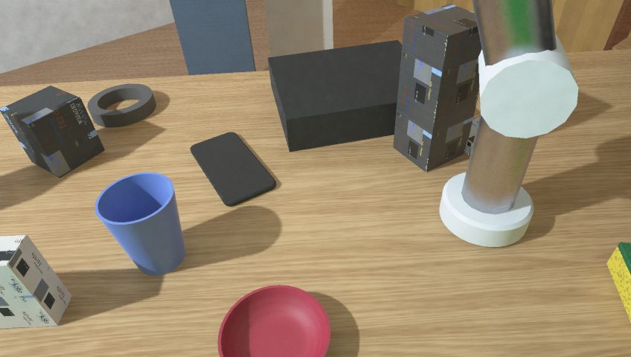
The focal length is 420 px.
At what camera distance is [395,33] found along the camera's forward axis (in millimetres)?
2742

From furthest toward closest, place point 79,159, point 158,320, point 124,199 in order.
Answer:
point 79,159 → point 124,199 → point 158,320

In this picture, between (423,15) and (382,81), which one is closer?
(423,15)

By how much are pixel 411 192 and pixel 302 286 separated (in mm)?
200

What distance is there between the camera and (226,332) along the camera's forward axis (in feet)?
1.307

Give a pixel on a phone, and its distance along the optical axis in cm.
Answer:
(232, 169), 60.1 cm

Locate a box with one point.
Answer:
[53, 129]

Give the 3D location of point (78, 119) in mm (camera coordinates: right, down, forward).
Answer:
(-341, -85, 611)

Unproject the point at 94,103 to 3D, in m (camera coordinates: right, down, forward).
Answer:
(-0.381, -0.129, 0.730)

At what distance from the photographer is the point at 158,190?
18.57 inches

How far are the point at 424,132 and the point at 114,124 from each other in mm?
505

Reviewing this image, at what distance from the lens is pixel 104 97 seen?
0.754 m

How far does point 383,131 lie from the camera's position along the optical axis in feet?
2.133

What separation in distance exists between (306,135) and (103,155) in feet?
1.034

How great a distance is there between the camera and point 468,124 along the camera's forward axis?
578 millimetres

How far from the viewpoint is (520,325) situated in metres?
0.411

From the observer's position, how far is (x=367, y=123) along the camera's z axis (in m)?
0.634

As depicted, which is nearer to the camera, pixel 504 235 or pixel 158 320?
pixel 158 320

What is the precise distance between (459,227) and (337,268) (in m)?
0.147
